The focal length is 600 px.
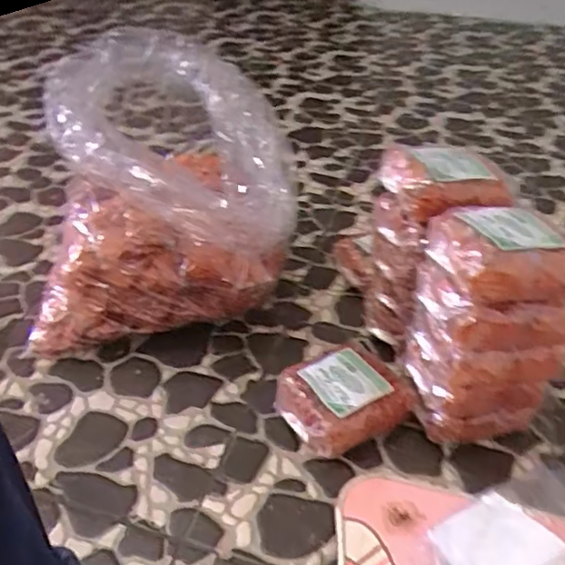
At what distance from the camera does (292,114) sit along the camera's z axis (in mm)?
1379

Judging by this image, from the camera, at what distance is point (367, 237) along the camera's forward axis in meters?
0.976

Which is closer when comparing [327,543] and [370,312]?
[327,543]

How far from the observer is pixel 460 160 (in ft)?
2.575

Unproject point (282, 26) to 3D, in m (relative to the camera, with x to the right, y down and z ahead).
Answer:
(0.001, -0.648, 1.531)

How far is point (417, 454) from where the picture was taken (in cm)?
76.2

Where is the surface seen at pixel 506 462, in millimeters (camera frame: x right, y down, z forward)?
(281, 226, 757)

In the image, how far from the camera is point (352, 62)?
1502mm

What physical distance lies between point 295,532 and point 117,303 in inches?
14.77

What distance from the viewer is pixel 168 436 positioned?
75.6 cm

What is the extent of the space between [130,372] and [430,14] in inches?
46.68

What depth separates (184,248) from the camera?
0.810 m

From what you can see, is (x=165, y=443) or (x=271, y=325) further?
(x=271, y=325)

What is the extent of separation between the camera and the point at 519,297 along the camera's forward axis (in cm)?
63.3

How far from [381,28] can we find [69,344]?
110.3cm

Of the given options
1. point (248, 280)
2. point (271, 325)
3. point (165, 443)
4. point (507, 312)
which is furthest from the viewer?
point (271, 325)

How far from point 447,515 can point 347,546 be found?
11.2cm

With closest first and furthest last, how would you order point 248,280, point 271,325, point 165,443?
point 165,443
point 248,280
point 271,325

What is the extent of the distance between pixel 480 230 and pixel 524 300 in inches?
3.42

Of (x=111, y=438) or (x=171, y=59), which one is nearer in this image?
(x=111, y=438)

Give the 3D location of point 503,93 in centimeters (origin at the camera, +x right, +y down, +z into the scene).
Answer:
(52.0, -44.5, 142.1)

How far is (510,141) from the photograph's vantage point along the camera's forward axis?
51.18 inches

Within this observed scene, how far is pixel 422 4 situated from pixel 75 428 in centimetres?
127.4
